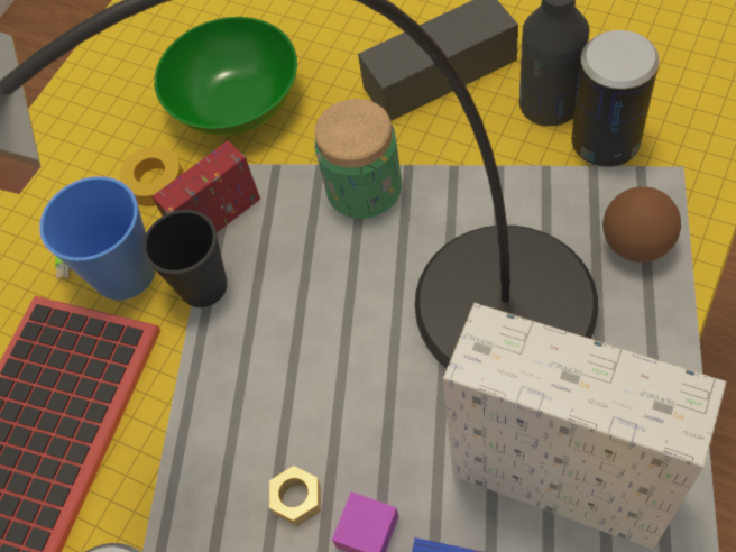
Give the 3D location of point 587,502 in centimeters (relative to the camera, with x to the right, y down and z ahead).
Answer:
(16.1, 16.6, 70.0)

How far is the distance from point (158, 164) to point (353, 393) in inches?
12.83

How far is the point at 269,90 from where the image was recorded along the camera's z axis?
1.004 m

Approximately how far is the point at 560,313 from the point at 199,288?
318 millimetres

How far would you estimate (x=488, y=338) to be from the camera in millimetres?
617

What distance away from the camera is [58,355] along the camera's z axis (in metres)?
0.860

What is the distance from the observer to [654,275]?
851mm

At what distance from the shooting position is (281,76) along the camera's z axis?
3.269 feet

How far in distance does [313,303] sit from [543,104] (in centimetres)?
29.5

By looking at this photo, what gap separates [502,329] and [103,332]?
1.347ft

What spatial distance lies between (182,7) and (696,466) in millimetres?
783

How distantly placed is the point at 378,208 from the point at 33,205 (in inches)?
14.07

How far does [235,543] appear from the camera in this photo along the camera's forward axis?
0.772m

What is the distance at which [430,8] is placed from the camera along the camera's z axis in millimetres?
1045

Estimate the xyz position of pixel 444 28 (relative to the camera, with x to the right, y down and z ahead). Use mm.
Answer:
(77, -248, 956)

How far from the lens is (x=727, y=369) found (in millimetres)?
1620

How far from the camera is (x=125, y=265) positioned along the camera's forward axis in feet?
2.778

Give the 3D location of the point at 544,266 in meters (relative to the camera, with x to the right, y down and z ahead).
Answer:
(0.157, -0.008, 0.847)
